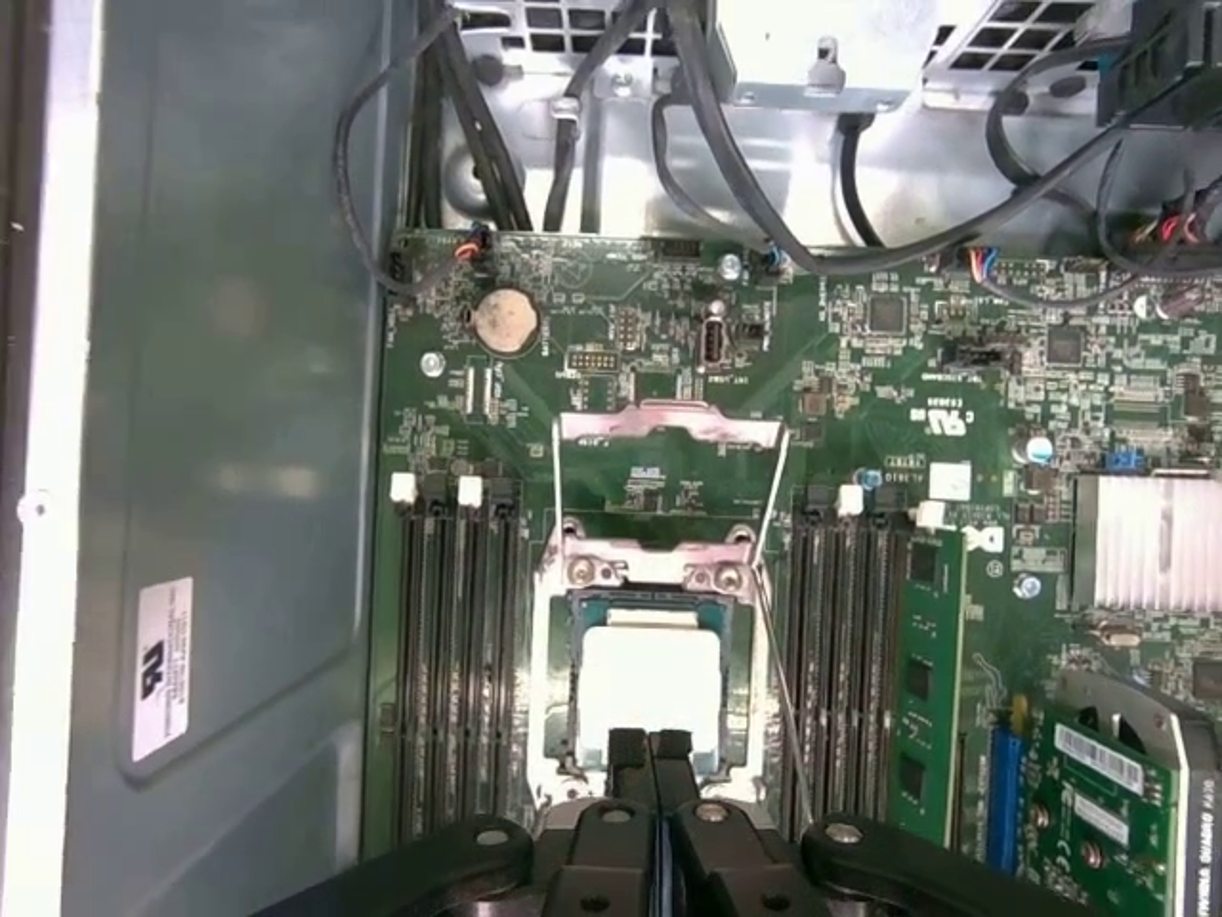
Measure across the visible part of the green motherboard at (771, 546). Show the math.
Actual size ≈ 22.5 cm
Opposite edges: (375, 544), (1072, 548)
Size in pixels = √((1072 − 375)² + (548 − 544)²) = 697 px
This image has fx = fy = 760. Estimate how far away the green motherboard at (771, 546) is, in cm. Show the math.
Distance = focal length × actual size ÷ size in pixels = 760 × 22.5 ÷ 697 = 24.5 cm
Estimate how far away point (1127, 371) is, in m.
0.243
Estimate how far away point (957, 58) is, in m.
0.243
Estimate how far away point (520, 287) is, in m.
0.245
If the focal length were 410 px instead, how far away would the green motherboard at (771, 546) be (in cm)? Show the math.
Distance = focal length × actual size ÷ size in pixels = 410 × 22.5 ÷ 697 = 13.2 cm
